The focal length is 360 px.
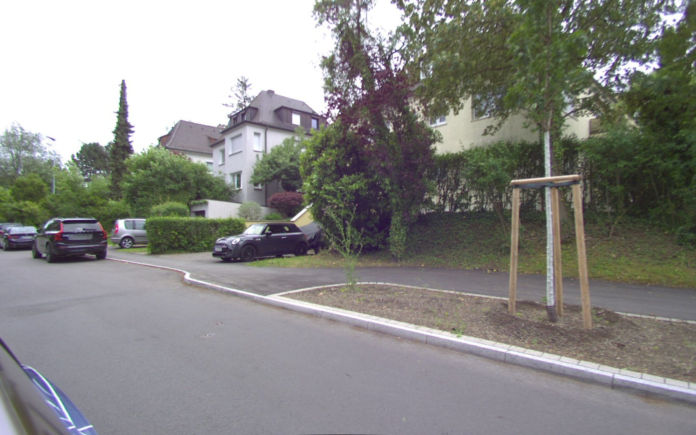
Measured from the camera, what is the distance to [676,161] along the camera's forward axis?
881 cm

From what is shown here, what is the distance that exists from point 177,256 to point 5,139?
4076 centimetres

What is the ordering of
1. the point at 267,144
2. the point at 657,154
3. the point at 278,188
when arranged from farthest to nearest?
1. the point at 267,144
2. the point at 278,188
3. the point at 657,154

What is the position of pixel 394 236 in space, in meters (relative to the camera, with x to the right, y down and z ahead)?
(1.58, 0.60, 10.93)

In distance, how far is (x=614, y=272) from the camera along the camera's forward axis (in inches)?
302

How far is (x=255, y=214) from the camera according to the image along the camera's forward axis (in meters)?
22.7

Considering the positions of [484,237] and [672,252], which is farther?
[484,237]

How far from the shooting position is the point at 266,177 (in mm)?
25612

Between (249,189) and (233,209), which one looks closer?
(233,209)

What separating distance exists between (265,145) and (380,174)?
58.8 ft

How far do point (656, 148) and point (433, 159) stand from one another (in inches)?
250

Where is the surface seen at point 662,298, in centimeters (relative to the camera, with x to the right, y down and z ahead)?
(518, 130, 586)

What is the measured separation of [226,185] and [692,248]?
82.8 feet

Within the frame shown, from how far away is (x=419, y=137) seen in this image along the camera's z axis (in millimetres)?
10484

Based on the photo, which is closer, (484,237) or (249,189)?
(484,237)

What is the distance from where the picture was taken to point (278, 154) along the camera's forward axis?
87.4 feet

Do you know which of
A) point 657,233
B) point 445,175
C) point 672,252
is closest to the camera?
point 672,252

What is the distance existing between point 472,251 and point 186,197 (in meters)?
19.9

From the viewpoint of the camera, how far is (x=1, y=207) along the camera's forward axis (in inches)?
1430

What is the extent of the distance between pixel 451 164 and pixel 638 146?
17.3 feet

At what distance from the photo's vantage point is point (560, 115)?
478 centimetres

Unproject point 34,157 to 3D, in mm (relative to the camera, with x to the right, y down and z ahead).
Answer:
(-33979, -6320, 39908)

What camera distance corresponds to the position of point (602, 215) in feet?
32.9
